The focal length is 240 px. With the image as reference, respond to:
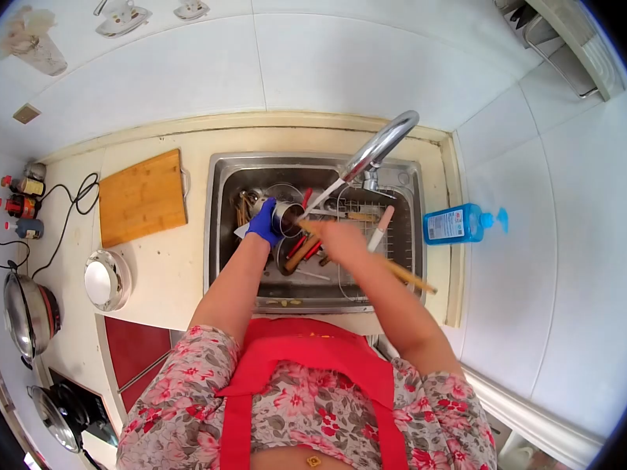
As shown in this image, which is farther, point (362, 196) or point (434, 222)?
point (362, 196)

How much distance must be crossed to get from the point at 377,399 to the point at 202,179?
631mm

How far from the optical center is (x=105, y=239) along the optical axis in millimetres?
544

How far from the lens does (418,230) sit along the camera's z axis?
65.9 centimetres

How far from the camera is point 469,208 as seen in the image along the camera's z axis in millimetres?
484

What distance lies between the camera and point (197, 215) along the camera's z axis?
58.9cm

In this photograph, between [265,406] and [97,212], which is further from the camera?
[97,212]

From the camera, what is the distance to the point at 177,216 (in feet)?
1.902

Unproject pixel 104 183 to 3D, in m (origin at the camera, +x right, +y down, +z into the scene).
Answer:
(-0.677, -0.173, 0.555)

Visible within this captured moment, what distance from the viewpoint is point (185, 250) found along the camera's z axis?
1.900 ft

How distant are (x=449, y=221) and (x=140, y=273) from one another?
859mm

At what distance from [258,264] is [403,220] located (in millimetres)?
460

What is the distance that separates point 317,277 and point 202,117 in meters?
0.619

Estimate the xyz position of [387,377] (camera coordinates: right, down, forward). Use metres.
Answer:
(0.095, 0.175, 0.251)

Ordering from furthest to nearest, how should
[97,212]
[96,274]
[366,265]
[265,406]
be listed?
[97,212] > [96,274] > [366,265] > [265,406]

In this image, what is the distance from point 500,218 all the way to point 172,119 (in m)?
0.883

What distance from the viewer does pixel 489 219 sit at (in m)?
0.444

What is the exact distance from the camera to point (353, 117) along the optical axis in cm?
61.4

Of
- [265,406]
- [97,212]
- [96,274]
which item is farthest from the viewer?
[97,212]

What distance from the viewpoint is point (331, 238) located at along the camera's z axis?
17.02 inches

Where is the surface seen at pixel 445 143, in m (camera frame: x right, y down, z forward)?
(0.438, -0.298, 0.668)

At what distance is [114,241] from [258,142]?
542 mm

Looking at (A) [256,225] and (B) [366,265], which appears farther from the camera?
(A) [256,225]
